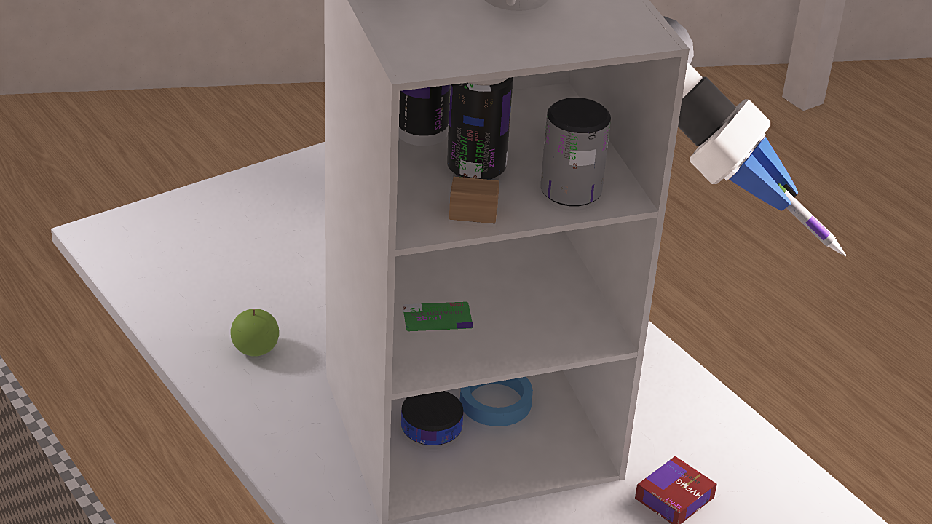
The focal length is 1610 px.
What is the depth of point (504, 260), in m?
2.182
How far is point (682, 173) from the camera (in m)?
4.463
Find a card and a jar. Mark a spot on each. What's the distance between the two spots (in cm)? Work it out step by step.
Card: pixel (437, 316), depth ≈ 207.9 cm
Jar: pixel (479, 128), depth ≈ 189.0 cm
Gap across the image ≈ 23.2 cm
Depth gap = 207.9 - 189.0 = 18.9 cm
Straight-line distance = √(gap across the image² + depth gap²) = √(23.2² + 18.9²) = 29.9 cm
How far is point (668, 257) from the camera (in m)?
4.148
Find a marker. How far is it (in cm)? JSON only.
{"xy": [812, 223], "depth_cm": 220.4}
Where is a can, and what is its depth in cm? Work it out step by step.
Position in the image: (574, 151)
Edge pixels: (568, 205), (580, 98)
Size in the image = √((580 - 568)² + (205 - 98)²) = 108 px
True size ≈ 12.7 cm
Depth = focal length × true size / size in the image = 1610 × 12.7 / 108 = 189.3 cm
